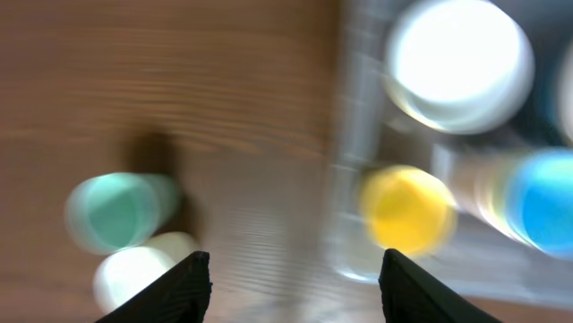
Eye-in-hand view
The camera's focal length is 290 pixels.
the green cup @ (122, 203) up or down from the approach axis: down
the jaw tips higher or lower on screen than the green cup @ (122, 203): lower
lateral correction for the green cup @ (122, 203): left
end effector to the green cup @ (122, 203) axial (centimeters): 19.0
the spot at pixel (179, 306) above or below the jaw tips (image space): below
